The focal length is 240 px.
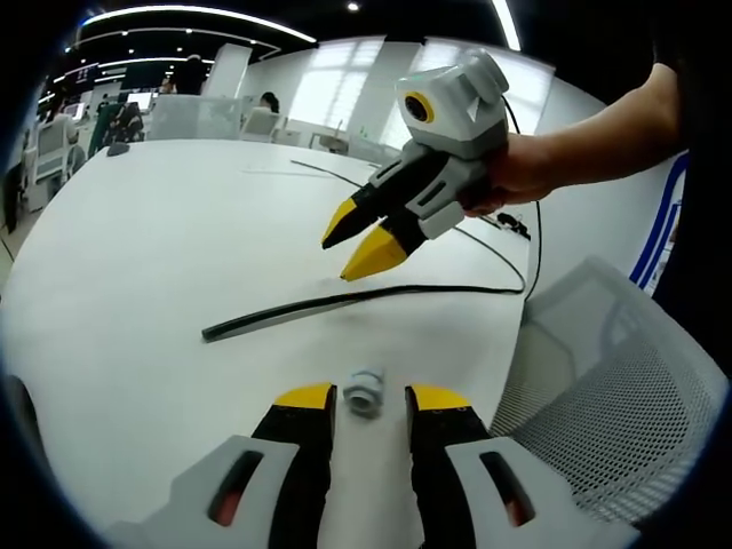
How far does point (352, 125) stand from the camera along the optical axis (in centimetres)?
313.6

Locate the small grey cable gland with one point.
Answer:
[363,391]

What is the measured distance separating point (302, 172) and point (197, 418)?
0.637 m

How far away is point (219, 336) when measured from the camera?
0.132 m

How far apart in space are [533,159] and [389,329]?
193 mm

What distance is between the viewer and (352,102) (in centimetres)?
304.3

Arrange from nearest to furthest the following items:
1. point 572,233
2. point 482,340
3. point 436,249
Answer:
point 482,340 < point 436,249 < point 572,233

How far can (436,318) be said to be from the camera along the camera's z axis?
9.48 inches

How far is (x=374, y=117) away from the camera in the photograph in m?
2.887

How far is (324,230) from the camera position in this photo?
0.322m

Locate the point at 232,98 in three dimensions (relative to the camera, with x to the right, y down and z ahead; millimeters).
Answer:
(-657, -850, 784)

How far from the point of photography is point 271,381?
0.407 feet

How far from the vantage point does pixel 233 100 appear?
79.2 centimetres

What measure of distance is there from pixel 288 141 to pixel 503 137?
3783 millimetres

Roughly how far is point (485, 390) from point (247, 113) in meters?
3.162

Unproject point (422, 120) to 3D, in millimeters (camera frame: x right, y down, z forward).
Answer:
(40, -118, 153)

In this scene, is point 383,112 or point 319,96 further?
point 319,96

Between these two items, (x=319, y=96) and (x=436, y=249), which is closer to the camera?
(x=436, y=249)
